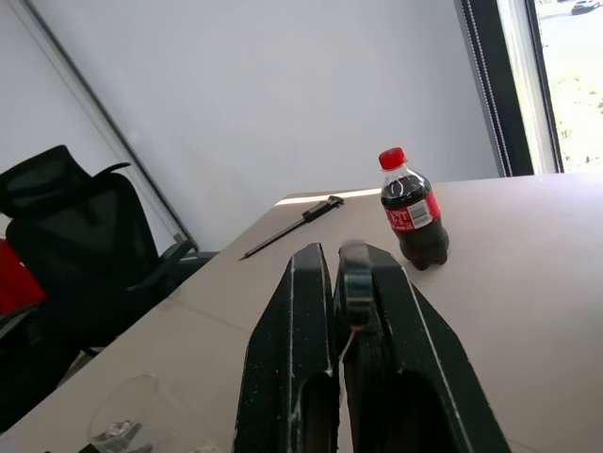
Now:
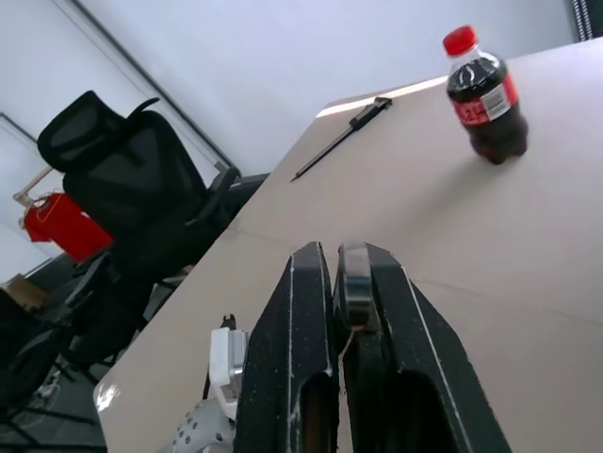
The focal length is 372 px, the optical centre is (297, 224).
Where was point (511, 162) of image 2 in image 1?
[434, 269]
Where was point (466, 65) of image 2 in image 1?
[398, 180]
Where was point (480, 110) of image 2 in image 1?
[406, 219]
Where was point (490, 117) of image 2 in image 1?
[415, 226]
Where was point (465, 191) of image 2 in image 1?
hidden
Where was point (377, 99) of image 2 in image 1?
[331, 197]
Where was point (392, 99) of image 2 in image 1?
[344, 199]
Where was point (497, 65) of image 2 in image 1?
[422, 183]
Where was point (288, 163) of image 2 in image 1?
[240, 243]
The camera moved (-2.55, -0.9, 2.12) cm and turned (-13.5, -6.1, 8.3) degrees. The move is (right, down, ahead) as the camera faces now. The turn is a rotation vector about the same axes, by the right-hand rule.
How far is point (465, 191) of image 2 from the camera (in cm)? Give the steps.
In image 1: hidden, so can't triangulate
Depth by eye ≈ 40.8 cm
